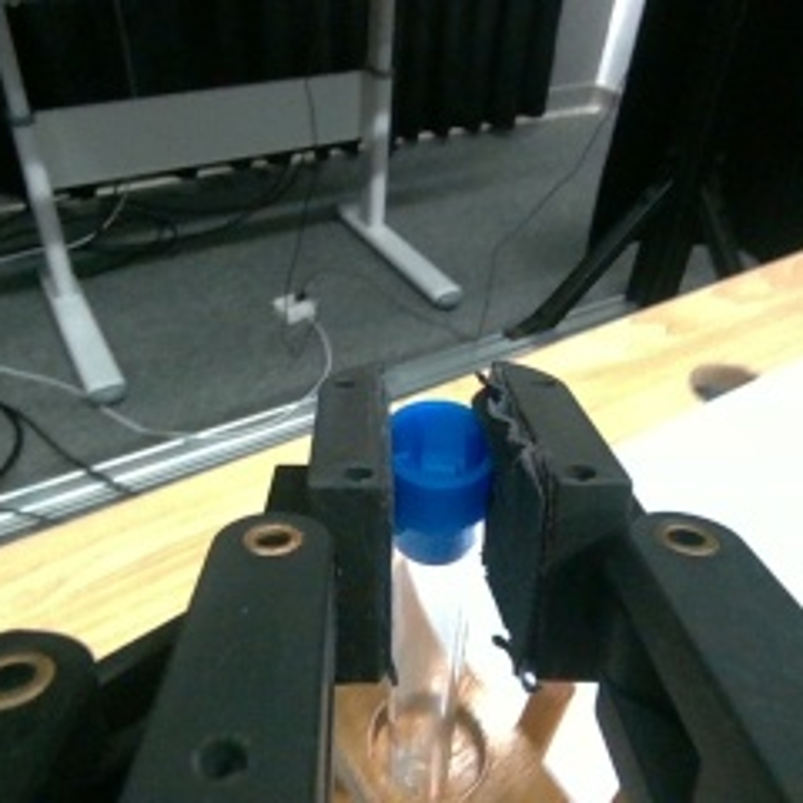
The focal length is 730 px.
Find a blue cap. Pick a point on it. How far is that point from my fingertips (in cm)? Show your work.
Where the fingertips would meet: pixel (430, 450), depth ≈ 11.4 cm
Blue cap: pixel (439, 443), depth ≈ 9.2 cm
Forward = object depth − fingertip depth = 9.2 − 11.4 = -2.2 cm
Right of the fingertips ≈ -0.1 cm
Down from the fingertips ≈ -0.2 cm
Total distance = √(forward² + right² + down²) = √((-2.2)² + (-0.1)² + (-0.2)²) = 2.2 cm
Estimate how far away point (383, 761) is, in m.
0.136
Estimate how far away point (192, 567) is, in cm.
30.6
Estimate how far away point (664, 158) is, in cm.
138.5
